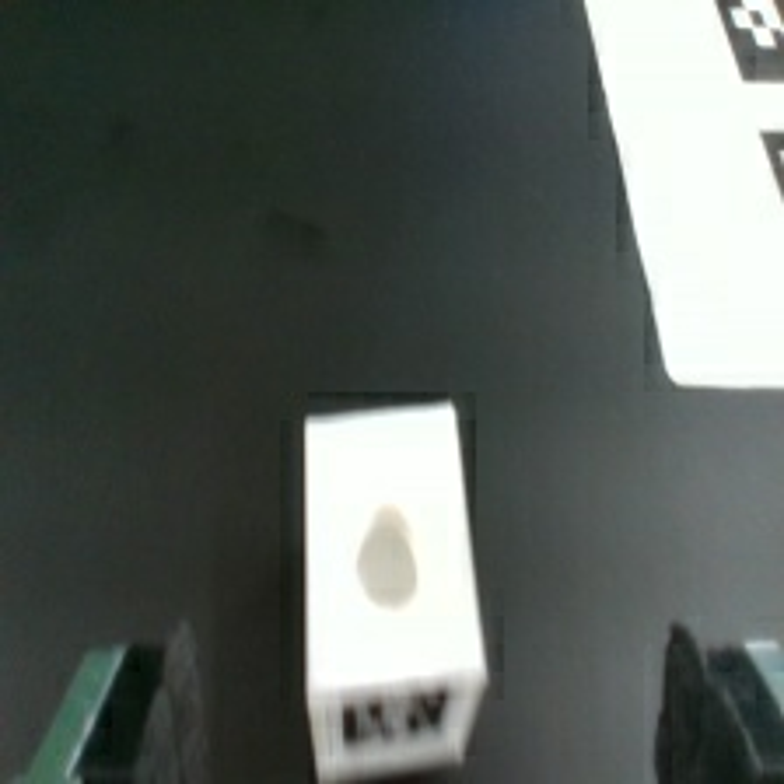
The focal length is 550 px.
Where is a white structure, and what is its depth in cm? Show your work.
Position in the image: (397, 652)
Edges: (307, 601), (474, 582)
Apparent size = sqrt((474 - 307)^2 + (601 - 582)^2) = 168 px
Physical size: about 3.1 cm
Depth = focal length * physical size / apparent size = 550 * 3.1 / 168 = 10.1 cm
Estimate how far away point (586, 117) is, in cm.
19.2
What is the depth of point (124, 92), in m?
0.186
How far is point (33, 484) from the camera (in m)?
0.139
